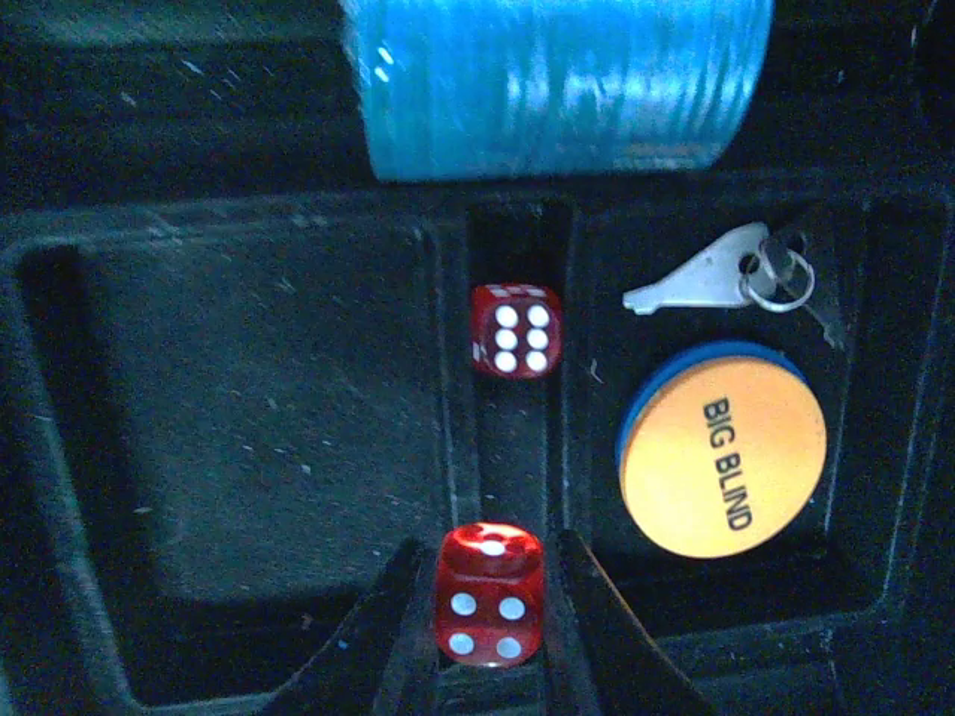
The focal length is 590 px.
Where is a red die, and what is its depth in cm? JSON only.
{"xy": [488, 585], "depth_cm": 8.1}
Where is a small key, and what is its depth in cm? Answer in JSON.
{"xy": [705, 282], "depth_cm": 12.7}
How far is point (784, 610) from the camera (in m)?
0.137
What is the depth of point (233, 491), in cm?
12.8
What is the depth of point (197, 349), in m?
0.118
